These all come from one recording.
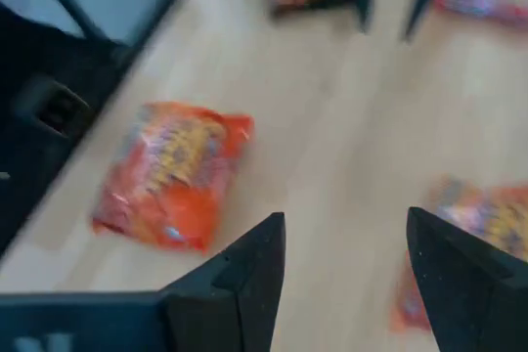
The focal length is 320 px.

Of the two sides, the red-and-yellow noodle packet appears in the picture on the left.
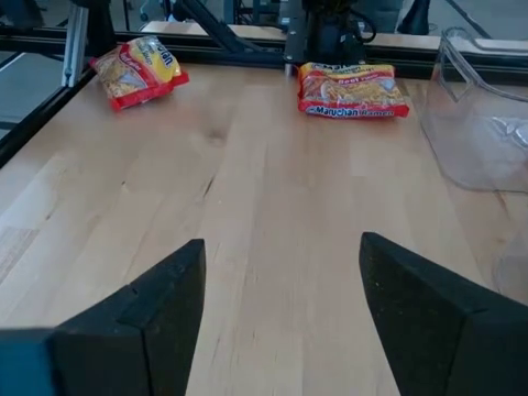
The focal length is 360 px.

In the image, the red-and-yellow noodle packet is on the right.
